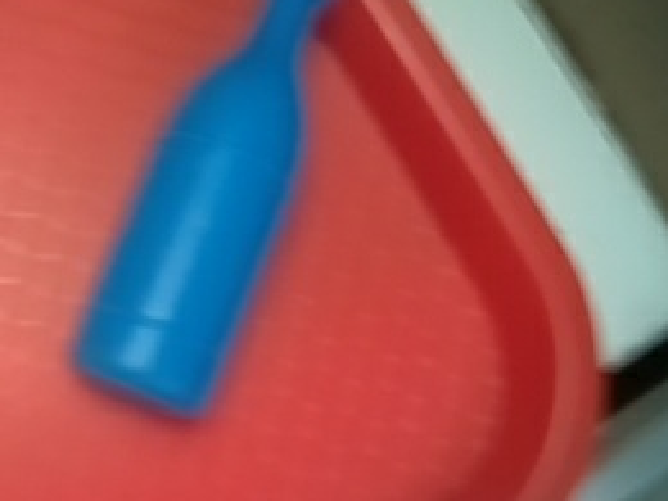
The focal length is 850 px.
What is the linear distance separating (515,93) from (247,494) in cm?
12.0

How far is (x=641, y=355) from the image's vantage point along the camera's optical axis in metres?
0.23

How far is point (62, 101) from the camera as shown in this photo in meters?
0.20

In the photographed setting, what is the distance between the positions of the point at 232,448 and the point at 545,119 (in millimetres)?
114

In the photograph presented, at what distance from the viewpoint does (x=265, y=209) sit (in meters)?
0.20

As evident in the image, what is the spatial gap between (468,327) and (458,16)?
78mm

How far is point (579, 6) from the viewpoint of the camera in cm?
22.7

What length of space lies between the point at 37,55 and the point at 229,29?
4.8 centimetres

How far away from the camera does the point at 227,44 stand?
0.22 metres

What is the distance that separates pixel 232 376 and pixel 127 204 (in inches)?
1.89

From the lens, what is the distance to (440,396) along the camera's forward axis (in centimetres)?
21.4

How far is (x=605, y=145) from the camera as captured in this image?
0.24 metres

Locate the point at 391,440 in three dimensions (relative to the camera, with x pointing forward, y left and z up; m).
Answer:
(0.208, -0.014, -0.045)

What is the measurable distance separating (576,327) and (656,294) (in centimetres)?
3.3

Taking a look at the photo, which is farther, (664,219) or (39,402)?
(664,219)

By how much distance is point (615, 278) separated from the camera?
22.9cm

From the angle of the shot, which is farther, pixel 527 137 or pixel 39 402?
pixel 527 137

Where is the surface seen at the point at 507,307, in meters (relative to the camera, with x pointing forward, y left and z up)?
(0.217, -0.041, -0.014)

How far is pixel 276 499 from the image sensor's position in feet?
0.65

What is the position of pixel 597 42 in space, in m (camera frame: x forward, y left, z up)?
(0.228, -0.063, 0.050)
